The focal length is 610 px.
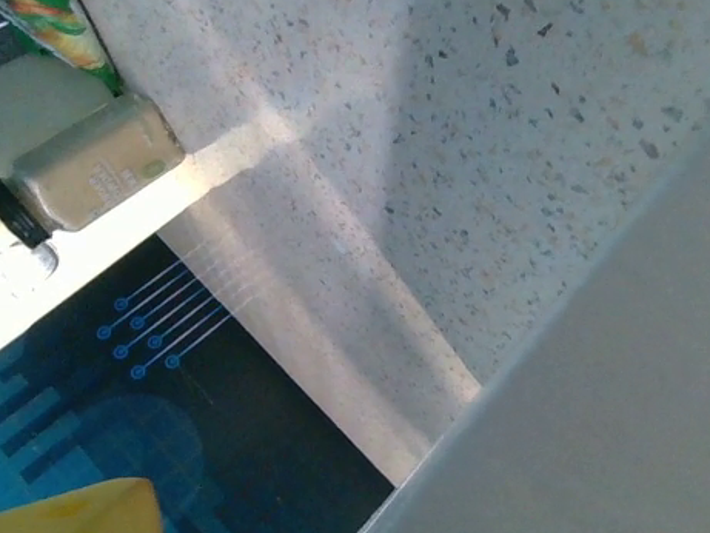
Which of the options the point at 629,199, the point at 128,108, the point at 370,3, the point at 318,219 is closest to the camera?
the point at 629,199

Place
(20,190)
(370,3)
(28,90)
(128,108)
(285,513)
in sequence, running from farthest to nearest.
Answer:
(285,513)
(28,90)
(128,108)
(20,190)
(370,3)

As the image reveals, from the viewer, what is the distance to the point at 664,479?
66 mm

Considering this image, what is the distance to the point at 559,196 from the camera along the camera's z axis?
139 mm

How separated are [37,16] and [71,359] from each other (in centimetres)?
55.3

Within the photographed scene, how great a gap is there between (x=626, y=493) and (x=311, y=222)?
239 millimetres

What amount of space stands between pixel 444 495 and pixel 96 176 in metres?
0.34

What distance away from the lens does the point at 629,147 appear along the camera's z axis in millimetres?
114

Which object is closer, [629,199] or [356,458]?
[629,199]

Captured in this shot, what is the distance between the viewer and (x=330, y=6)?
16.4cm

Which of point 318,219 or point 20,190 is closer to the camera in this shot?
point 318,219

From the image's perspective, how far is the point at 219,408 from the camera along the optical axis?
0.77m

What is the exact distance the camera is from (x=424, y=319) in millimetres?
261

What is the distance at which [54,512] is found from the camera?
82mm

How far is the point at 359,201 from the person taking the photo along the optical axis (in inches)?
9.17

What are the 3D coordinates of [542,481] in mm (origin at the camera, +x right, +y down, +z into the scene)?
(22, 25, 67)

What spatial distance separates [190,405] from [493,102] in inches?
28.05

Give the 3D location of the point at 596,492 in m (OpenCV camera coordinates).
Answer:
(0.028, 0.026, 0.066)

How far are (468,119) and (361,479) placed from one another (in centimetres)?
66.2

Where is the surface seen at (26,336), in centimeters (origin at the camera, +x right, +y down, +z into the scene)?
(-42.0, 9.1, 80.7)

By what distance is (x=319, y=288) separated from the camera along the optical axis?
36.2cm

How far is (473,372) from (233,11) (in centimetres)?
16.7

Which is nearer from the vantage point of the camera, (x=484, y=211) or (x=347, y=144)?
(x=484, y=211)
